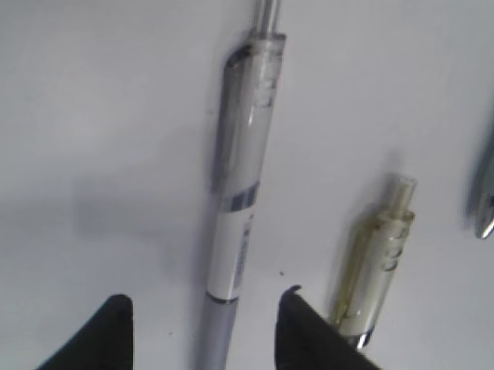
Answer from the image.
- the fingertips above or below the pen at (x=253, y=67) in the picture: below
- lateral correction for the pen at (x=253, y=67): right
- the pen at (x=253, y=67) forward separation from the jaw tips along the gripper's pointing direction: 2.8 cm
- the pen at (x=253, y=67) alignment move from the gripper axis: 1.3 cm to the right; 6.4 cm up
